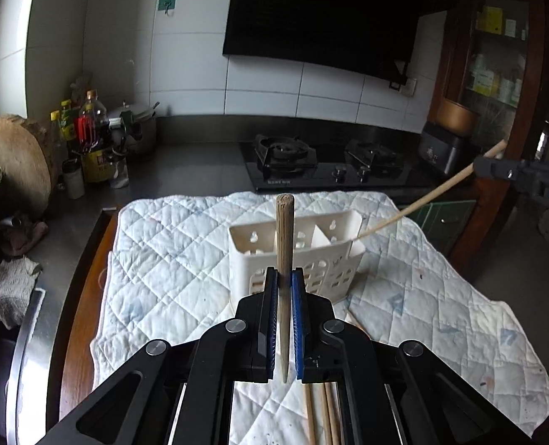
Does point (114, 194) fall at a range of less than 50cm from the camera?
no
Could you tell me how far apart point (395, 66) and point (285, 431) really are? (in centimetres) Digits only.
137.7
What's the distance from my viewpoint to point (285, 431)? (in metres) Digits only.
0.228
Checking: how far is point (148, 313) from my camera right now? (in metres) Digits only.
0.346
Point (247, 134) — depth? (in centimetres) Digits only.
108.2
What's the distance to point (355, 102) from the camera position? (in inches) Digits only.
44.5
